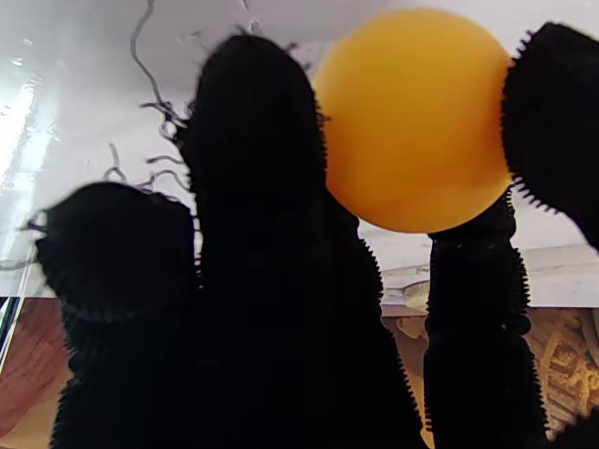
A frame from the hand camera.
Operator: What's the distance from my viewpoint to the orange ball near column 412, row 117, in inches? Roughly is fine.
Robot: About 4 in from the camera.
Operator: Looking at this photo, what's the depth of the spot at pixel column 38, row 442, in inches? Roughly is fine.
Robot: 25 in, roughly.
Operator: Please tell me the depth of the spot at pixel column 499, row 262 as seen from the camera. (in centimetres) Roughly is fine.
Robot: Roughly 12 cm from the viewpoint.
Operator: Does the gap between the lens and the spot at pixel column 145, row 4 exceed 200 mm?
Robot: No
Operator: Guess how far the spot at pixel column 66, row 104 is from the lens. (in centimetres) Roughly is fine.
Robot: I'd say 17 cm.
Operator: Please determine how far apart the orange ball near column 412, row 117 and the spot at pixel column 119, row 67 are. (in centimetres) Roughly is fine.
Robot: Roughly 10 cm.
